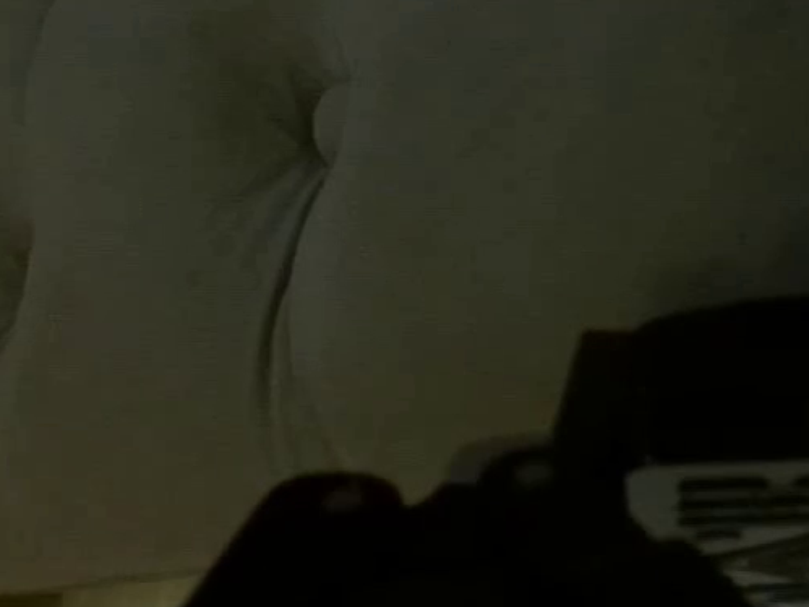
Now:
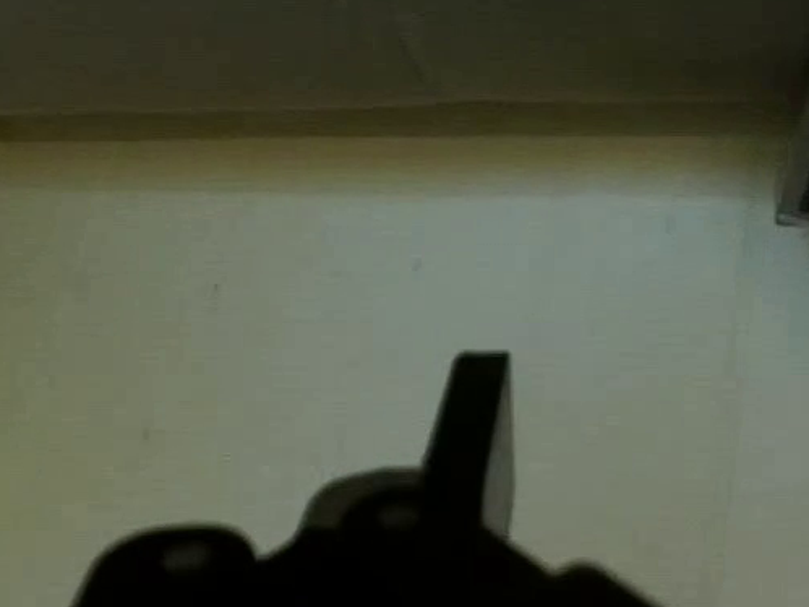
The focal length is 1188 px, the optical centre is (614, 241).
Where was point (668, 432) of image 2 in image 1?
out of view
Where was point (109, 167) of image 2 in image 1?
hidden
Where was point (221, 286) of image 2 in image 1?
out of view
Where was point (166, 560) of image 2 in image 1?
on the gripper
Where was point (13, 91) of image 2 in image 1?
[46, 570]
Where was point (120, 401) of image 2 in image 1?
out of view
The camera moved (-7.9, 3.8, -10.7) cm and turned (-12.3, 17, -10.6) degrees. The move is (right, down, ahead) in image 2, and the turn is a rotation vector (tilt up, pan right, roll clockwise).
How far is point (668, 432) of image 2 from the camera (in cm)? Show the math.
Match in image 1: out of view, so can't triangulate
Depth ≈ 44.9 cm
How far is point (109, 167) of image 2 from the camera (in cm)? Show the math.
Match in image 1: hidden, so can't triangulate
Depth ≈ 57.1 cm
